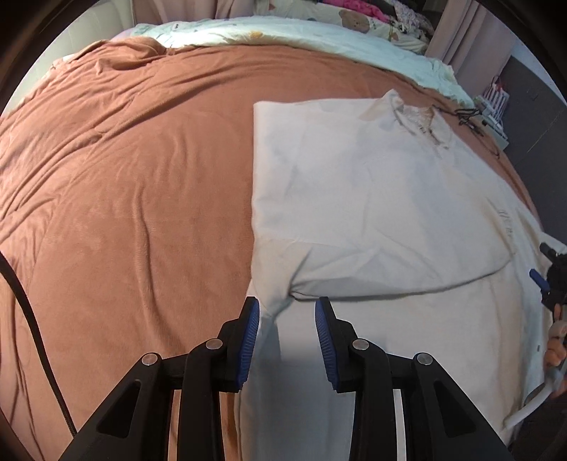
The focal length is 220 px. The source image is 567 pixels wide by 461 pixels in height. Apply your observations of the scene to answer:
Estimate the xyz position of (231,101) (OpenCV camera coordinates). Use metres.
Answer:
(-0.084, -0.228, 0.285)

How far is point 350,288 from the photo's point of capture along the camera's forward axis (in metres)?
0.163

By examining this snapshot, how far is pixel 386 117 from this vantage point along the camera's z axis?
30.6 centimetres

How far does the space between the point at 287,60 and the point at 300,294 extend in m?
0.543

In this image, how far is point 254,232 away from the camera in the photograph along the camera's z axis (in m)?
0.177

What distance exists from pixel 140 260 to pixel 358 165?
0.833 feet

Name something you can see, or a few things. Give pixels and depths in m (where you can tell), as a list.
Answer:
- cream zip jacket (372, 184): 0.230 m
- pale patterned quilt (284, 39)
- rust-brown bedspread (124, 177): 0.199 m
- black cable (32, 326)

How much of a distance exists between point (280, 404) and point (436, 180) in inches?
13.55

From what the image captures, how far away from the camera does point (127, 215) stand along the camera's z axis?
0.180 meters

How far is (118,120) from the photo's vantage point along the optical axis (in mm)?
246

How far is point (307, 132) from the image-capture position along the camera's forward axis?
0.253 metres

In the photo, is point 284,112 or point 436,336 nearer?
point 436,336

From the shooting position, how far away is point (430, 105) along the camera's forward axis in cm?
43.4

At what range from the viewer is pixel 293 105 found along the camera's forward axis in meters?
0.285

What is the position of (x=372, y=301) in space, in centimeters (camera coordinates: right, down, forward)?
(7.5, 4.8, 17.0)

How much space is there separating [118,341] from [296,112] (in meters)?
0.343

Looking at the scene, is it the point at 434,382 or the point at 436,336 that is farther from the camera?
the point at 436,336
